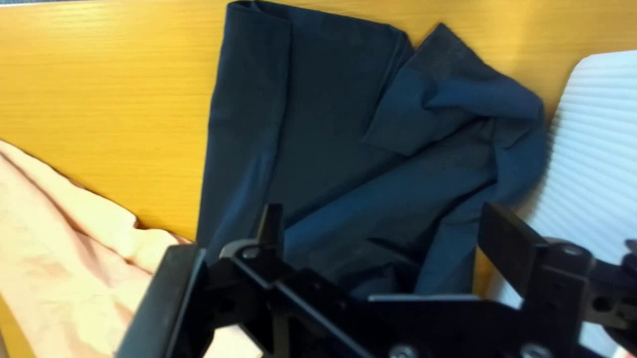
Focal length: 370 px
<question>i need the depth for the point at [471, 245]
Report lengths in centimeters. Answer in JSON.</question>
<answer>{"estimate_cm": 32.1}</answer>
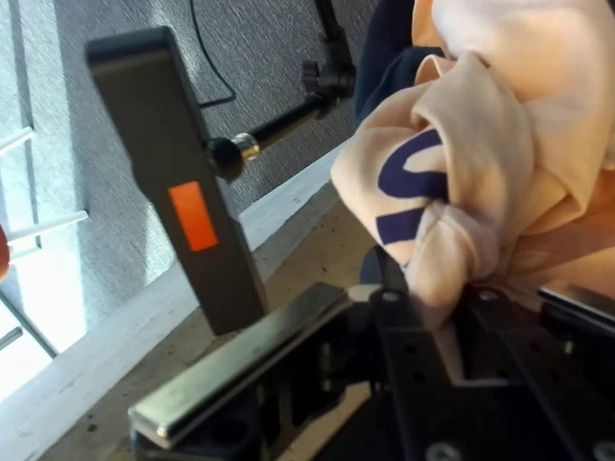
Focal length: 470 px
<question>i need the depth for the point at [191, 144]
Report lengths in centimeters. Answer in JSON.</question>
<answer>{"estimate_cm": 22.5}</answer>
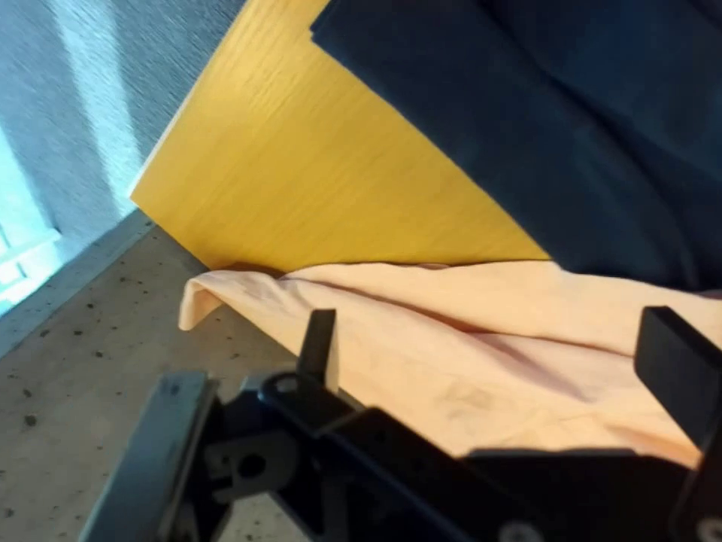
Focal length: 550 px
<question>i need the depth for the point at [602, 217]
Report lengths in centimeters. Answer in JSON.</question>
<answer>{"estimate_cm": 26.5}</answer>
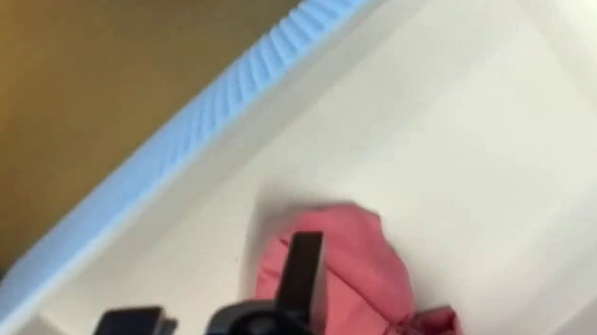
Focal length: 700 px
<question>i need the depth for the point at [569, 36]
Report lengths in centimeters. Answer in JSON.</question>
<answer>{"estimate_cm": 36.1}</answer>
